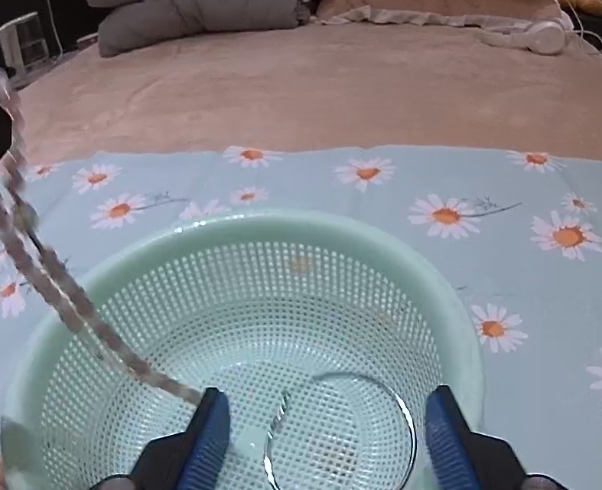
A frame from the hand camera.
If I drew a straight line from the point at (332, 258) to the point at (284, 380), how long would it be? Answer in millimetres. 74
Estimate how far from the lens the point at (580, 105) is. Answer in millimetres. 586
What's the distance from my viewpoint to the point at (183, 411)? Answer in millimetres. 247
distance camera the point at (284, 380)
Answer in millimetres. 257
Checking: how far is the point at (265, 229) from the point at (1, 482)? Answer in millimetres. 218
